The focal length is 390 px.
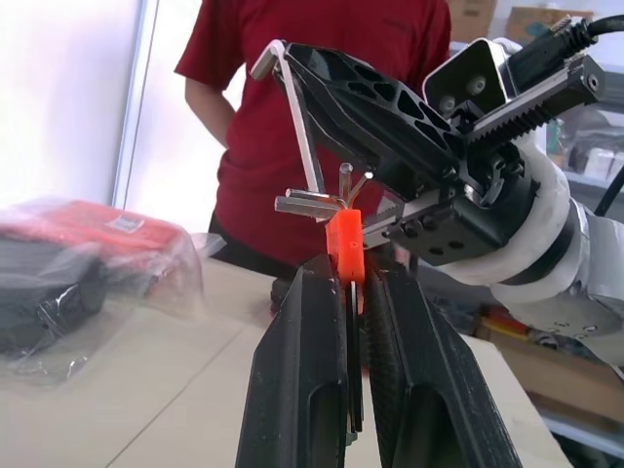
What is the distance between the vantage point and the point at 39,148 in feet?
2.566

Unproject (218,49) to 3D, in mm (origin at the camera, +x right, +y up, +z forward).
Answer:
(-178, 363, 737)

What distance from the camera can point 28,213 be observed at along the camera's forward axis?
48.0 centimetres

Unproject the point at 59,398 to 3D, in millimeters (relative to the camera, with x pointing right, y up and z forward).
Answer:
(-203, -131, 306)

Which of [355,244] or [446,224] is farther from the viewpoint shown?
[446,224]

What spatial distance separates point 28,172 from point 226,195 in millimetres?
404

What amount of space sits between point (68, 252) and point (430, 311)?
447mm

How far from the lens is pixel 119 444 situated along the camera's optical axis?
27.9 centimetres

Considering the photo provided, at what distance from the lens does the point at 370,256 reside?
3.55 inches

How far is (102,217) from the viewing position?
55.2cm

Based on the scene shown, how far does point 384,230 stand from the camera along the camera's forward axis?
0.493 feet

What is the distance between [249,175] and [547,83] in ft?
2.233

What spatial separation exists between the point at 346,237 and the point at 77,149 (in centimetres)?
97.0

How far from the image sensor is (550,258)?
156mm

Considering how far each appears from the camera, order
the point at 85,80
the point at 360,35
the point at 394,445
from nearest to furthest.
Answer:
the point at 394,445 → the point at 360,35 → the point at 85,80

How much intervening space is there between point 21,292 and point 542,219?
1.238 feet

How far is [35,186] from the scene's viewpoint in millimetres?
796

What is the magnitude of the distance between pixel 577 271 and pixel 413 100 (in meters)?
0.103

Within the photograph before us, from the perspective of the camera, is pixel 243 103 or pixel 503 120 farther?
pixel 243 103

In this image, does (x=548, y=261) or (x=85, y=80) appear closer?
(x=548, y=261)

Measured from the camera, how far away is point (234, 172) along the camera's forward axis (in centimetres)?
77.6

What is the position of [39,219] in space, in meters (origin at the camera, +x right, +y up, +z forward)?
(-0.336, 0.021, 0.470)

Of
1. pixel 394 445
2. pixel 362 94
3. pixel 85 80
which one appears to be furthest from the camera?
pixel 85 80
